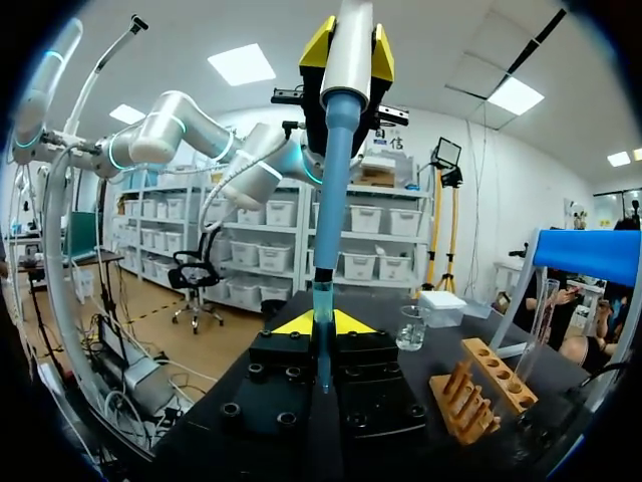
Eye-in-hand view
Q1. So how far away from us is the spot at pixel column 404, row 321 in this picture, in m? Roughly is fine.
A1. about 0.37 m

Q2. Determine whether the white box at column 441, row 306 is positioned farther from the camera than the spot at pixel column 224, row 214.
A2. no

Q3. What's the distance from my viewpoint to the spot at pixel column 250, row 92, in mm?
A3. about 2182 mm

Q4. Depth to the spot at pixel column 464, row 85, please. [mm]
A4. about 1493 mm

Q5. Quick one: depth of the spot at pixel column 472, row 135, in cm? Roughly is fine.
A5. about 212 cm

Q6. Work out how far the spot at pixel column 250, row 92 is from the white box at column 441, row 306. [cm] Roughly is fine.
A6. about 294 cm

